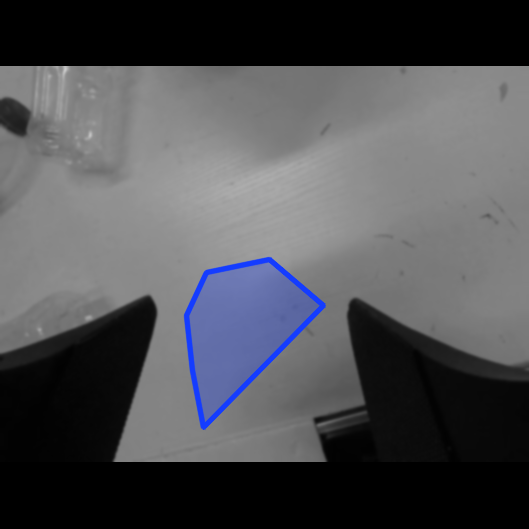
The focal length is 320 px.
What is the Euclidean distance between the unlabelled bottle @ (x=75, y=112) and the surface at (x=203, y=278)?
around 8.5 in

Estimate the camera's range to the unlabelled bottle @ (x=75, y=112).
around 12.9 in

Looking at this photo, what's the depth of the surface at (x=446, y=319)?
around 11.1 in

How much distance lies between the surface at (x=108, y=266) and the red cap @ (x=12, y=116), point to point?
around 6.3 in

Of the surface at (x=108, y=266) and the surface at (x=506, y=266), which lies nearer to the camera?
the surface at (x=506, y=266)

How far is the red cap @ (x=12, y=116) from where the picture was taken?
around 11.6 in

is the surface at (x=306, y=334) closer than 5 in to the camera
no

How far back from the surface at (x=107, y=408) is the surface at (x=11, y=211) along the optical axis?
around 9.5 in

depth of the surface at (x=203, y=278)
around 12.5 in

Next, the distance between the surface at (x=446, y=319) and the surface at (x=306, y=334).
around 4.9 in

